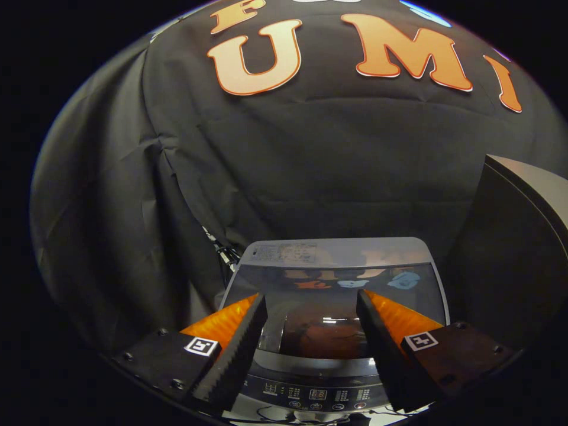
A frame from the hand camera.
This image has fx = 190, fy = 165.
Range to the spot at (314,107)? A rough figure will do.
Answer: 43 centimetres
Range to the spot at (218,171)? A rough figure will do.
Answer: 65 centimetres
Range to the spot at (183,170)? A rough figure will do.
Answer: 63 centimetres
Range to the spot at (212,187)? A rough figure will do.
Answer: 69 centimetres
